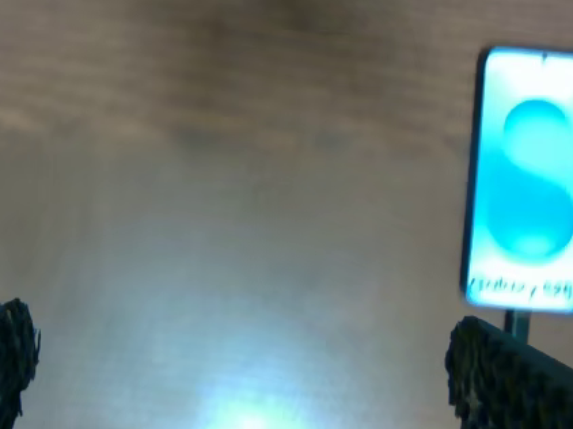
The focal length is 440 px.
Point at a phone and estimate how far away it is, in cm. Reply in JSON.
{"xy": [527, 235], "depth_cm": 26.6}
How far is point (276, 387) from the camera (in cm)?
26.8
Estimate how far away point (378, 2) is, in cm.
27.4
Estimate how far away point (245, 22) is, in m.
0.27
